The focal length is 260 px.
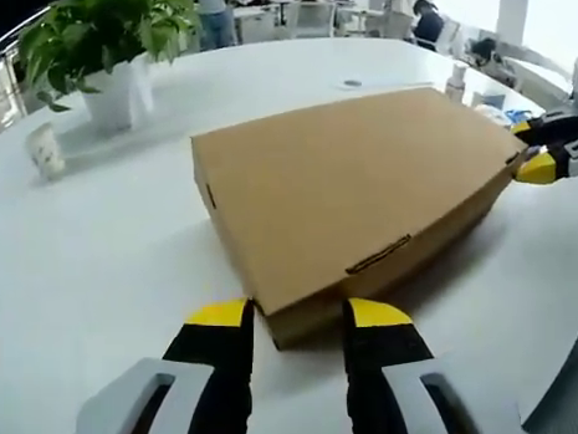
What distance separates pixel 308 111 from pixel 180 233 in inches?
6.63

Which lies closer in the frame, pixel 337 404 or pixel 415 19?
pixel 337 404

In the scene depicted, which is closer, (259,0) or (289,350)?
(289,350)

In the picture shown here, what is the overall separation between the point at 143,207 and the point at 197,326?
0.231 meters

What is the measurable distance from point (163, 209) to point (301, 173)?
0.188m

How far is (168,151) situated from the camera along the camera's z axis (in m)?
0.349

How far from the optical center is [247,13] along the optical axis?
2367 millimetres

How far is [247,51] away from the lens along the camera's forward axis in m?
0.755

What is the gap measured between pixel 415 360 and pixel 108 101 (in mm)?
522

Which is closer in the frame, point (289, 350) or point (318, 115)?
point (289, 350)

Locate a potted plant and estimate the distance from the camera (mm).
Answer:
(110, 37), 264 mm

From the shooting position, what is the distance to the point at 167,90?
0.537 m

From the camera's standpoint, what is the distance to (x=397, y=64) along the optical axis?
2.149 feet

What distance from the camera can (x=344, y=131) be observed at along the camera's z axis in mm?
185

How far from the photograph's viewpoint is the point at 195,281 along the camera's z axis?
8.38 inches

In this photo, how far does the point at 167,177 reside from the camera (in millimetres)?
309

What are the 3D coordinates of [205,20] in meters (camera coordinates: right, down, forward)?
(-0.848, -1.909, 1.978)

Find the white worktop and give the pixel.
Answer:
(70, 259)

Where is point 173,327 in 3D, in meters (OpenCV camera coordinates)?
(-0.092, 0.091, 0.184)

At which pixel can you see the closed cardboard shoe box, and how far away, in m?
(352, 193), 0.144 m
